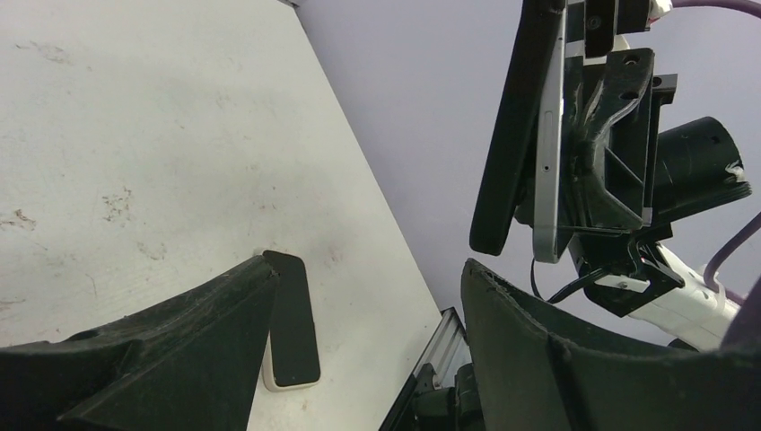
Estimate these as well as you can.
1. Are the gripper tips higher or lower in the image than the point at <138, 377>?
higher
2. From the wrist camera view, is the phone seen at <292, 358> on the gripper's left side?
yes
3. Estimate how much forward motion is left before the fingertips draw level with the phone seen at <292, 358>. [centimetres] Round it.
6 cm
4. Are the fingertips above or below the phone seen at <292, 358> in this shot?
above
